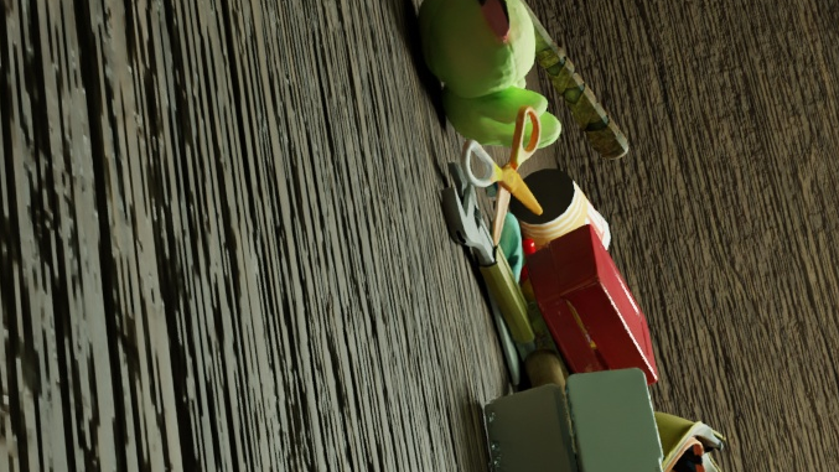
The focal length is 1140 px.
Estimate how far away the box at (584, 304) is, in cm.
120.5
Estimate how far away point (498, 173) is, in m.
0.987
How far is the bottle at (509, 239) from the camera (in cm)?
128.4
